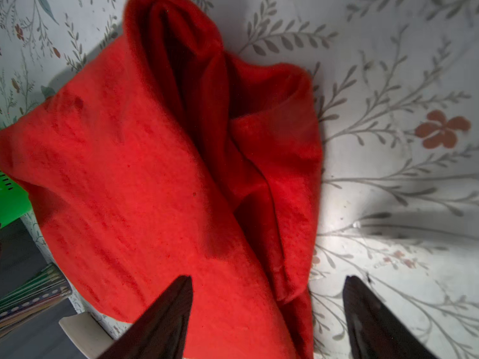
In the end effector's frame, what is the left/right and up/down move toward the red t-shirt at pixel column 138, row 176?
0.074 meters to the left, 0.025 meters up
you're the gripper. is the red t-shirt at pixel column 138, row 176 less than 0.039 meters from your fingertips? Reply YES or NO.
NO
